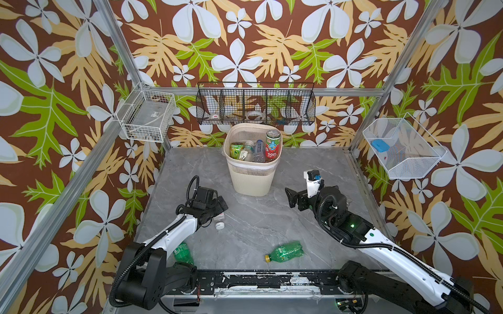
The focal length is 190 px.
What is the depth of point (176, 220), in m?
0.576
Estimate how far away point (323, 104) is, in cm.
102.3
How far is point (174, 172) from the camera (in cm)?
111.5
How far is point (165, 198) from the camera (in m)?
1.007
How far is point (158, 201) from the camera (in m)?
0.998
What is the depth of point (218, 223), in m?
0.880
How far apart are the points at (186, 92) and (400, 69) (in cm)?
98.2
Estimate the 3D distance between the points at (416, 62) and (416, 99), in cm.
15.5
